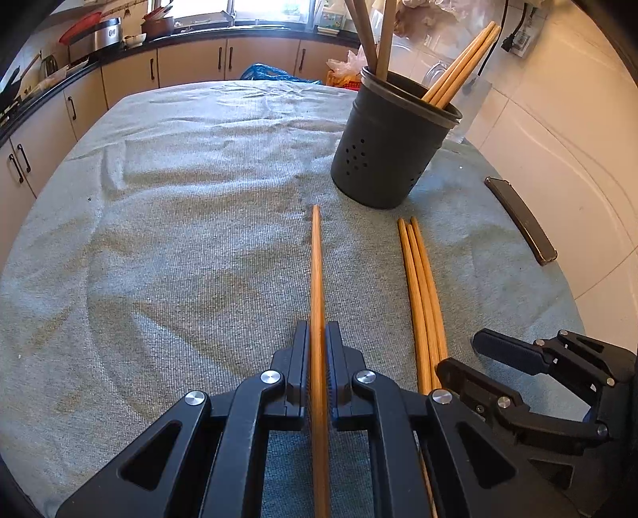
Range to the dark perforated utensil holder near (385, 159)?
=> 161 mm.
Kindly provide the distance between the dark perforated utensil holder near (385, 159) and the single wooden chopstick near (316, 263).
=> 90 mm.
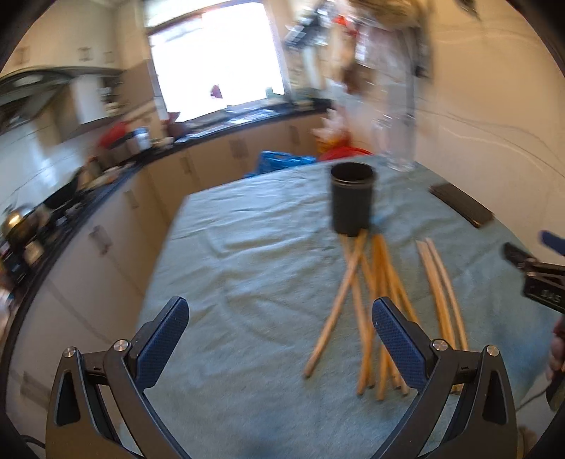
Range to the green-clothed table near (247, 247)?
=> 357 mm.
Kindly provide the distance between the point at (384, 174) and the green-clothed table near (247, 247).
=> 384 mm.
